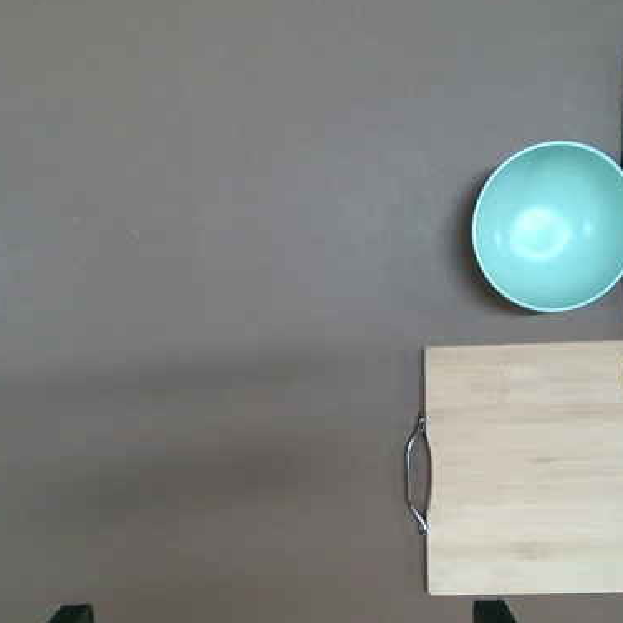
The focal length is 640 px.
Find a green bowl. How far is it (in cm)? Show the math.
Location: (559, 214)
Endpoints: (556, 141), (556, 310)
Size in the image = 310 - 141 = 169 px
True size: about 13.5 cm
Distance from the camera = focal length * true size / size in the image = 640 * 13.5 / 169 = 51.1 cm
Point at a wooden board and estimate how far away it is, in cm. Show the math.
Location: (562, 476)
Endpoints: (609, 342), (614, 591)
Size in the image = sqrt((614 - 609)^2 + (591 - 342)^2) = 249 px
True size: about 23.5 cm
Distance from the camera = focal length * true size / size in the image = 640 * 23.5 / 249 = 60.4 cm
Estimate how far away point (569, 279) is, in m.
0.54
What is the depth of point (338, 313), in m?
0.58
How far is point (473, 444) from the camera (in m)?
0.58
